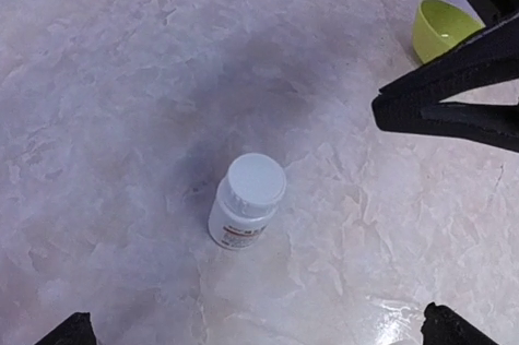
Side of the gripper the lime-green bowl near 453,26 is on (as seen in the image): right
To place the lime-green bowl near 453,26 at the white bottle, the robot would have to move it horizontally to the left in the image.
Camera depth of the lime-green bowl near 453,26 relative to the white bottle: farther.
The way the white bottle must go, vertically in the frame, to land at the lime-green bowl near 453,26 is up.
